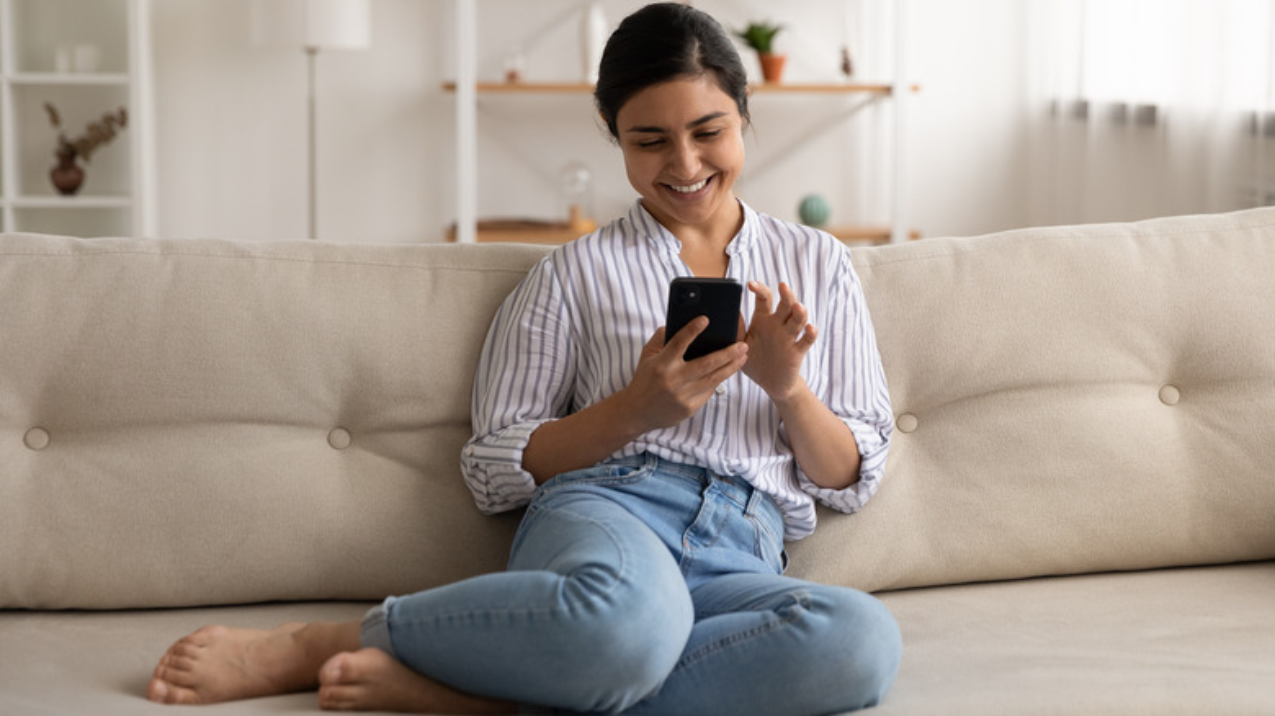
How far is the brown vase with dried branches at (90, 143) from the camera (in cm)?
427.3
